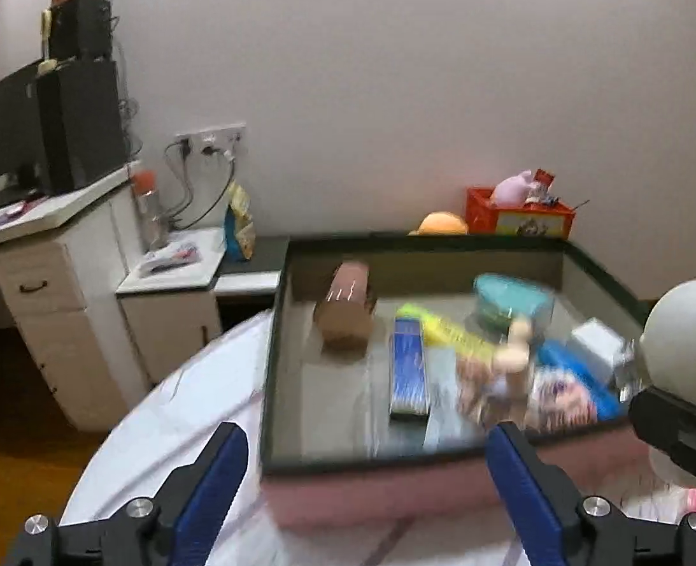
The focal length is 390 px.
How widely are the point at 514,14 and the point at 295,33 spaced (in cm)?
72.2

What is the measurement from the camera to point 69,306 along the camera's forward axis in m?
0.810

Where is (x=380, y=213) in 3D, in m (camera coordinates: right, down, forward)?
(0.110, -0.239, 1.335)

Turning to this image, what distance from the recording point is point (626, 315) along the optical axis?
0.854 ft

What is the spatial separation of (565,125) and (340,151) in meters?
0.826

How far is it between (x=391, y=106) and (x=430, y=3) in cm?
38.7

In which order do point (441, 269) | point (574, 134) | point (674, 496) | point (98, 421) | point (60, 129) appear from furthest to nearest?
point (574, 134) > point (98, 421) > point (60, 129) > point (441, 269) > point (674, 496)

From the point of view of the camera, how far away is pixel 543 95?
114.4cm

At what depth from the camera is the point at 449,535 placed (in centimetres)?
16.1

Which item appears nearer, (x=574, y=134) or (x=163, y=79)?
(x=163, y=79)

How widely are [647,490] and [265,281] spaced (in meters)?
0.980

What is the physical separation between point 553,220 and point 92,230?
1.356 meters

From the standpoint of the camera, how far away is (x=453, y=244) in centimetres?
35.3

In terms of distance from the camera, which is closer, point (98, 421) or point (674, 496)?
point (674, 496)

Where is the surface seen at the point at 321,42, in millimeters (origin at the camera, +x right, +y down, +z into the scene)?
(-88, -747, 1050)

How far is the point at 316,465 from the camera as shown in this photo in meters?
0.145

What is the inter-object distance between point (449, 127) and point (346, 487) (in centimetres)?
125.9

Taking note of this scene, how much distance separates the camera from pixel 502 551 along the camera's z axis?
149mm

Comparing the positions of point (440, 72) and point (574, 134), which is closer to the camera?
point (440, 72)

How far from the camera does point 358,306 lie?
27.5cm

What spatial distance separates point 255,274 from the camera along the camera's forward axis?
108.7cm

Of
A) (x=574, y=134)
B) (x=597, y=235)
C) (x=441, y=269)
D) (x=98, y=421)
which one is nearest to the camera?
(x=441, y=269)

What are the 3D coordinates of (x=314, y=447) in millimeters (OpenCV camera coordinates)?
(-20, 94, 212)
